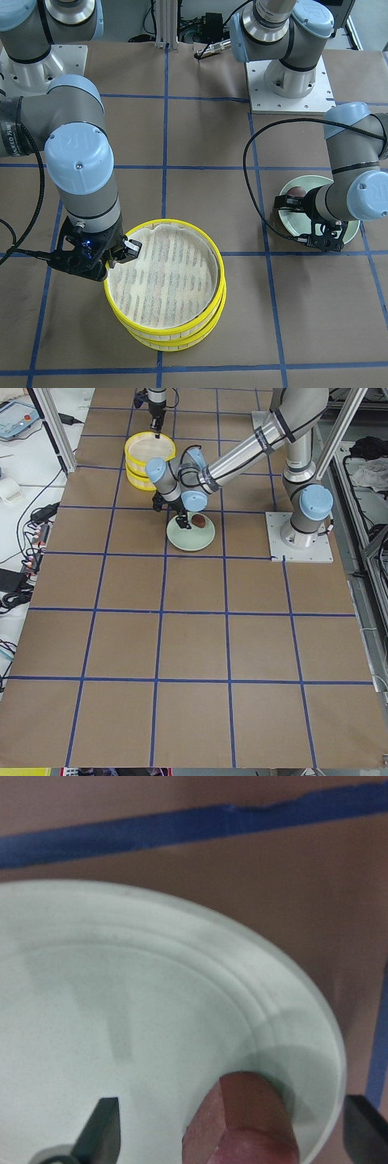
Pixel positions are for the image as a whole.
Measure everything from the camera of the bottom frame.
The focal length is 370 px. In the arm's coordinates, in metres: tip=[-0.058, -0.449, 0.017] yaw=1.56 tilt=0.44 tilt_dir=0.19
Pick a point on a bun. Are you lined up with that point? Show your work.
Bun: pixel (242, 1119)
Where the gripper would land: (229, 1105)
Error right in the image: about 0.003 m
Error up in the image: about 0.009 m (measured in the arm's xy plane; from this camera angle, the point appears below the landing spot)
Image right, in the arm's axes = (cos(yaw), sin(yaw)) = (cos(1.56), sin(1.56)) = (0.011, 1.000)
Image up, in the arm's axes = (-sin(yaw), cos(yaw)) = (-1.000, 0.011)
Move = error right * image right + error up * image up = 0.003 * (0.011, 1.000) + 0.009 * (-1.000, 0.011) = (-0.009, 0.003) m
Target = tip + move = (-0.058, -0.449) + (-0.009, 0.003) = (-0.067, -0.446) m
Length of the move = sqrt((-0.009)^2 + 0.003^2) = 0.009 m
Lined up (within 0.02 m)? 0.009 < 0.02, so yes
